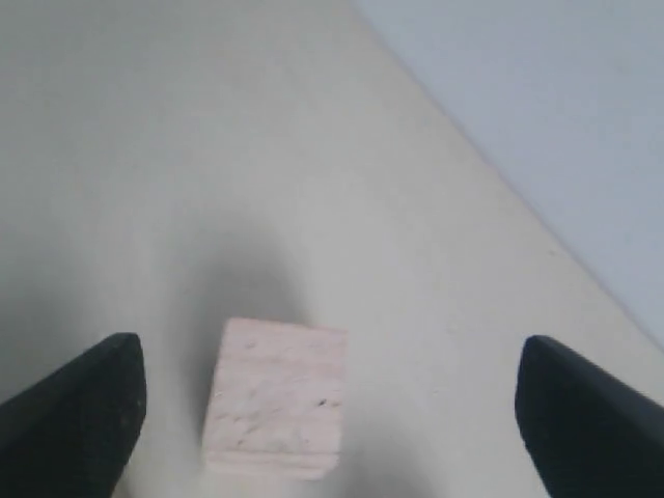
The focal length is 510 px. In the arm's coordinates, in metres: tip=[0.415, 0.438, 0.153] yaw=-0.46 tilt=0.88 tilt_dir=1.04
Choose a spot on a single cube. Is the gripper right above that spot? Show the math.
Single cube: at (275, 410)
Where the gripper would land: (298, 438)
Offset right in the picture ~ -0.010 m
Offset up in the picture ~ 0.012 m
Picture right, in the arm's axes = (cos(yaw), sin(yaw)) = (cos(-0.46), sin(-0.46)) = (0.896, -0.444)
Picture up, in the arm's axes = (-sin(yaw), cos(yaw)) = (0.444, 0.896)
Move = offset right * picture right + offset up * picture up = -0.010 * (0.896, -0.444) + 0.012 * (0.444, 0.896) = (-0.004, 0.015) m
Target = tip + move = (0.415, 0.438) + (-0.004, 0.015) = (0.411, 0.453) m
Length of the move = sqrt((-0.004)**2 + 0.015**2) = 0.016 m
Lined up (within 0.02 m)? 0.016 < 0.02, so yes
